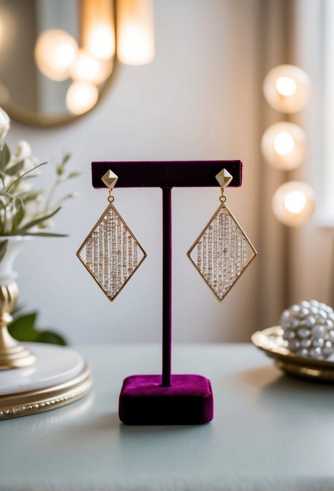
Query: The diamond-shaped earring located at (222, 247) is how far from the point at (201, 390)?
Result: roughly 0.066 m
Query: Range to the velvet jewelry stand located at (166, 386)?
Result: roughly 0.337 m
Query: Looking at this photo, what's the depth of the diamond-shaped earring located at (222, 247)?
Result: roughly 0.334 m
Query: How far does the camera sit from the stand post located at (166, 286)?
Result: roughly 0.337 m
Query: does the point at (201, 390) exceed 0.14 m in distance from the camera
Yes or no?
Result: yes
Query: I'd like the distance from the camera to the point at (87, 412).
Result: roughly 0.346 m
